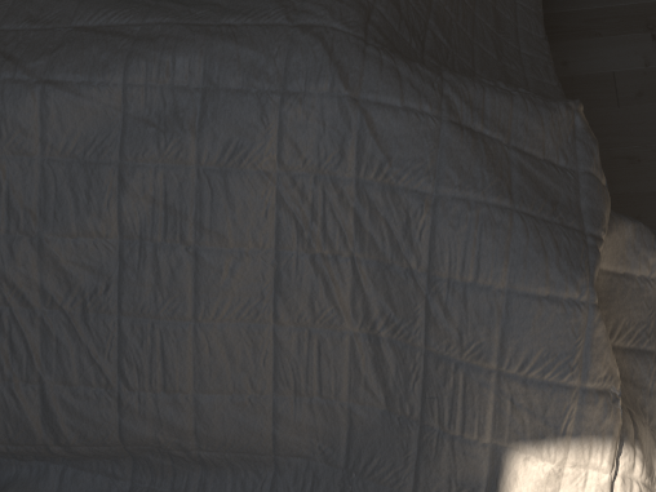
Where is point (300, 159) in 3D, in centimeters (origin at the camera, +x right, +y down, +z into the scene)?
(-3, -9, 112)

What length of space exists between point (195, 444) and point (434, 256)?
1.15 ft

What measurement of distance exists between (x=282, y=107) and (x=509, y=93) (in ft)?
0.78

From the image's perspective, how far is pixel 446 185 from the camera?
1.08 m

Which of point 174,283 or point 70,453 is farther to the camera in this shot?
point 70,453

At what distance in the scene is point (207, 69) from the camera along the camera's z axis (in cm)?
113

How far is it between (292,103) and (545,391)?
368 mm

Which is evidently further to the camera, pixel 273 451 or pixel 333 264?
pixel 273 451

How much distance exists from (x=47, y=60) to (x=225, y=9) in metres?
0.19

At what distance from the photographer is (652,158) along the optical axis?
1670 mm

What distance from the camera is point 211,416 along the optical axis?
1216mm

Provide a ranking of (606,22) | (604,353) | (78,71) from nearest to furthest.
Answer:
(604,353) → (78,71) → (606,22)

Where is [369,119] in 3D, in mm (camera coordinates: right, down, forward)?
(41, -122, 1096)

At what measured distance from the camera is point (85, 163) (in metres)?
1.17

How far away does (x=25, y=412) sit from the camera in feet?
4.06

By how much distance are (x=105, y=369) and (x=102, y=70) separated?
31 cm

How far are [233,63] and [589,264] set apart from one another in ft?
1.31

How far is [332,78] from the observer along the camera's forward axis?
3.63 ft

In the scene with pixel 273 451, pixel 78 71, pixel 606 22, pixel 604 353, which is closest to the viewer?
pixel 604 353

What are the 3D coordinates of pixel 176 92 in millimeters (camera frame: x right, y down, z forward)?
(-150, -153, 1141)

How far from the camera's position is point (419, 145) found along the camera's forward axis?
109 cm

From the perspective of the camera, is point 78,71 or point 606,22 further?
point 606,22

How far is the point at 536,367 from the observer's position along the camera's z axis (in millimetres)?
1074
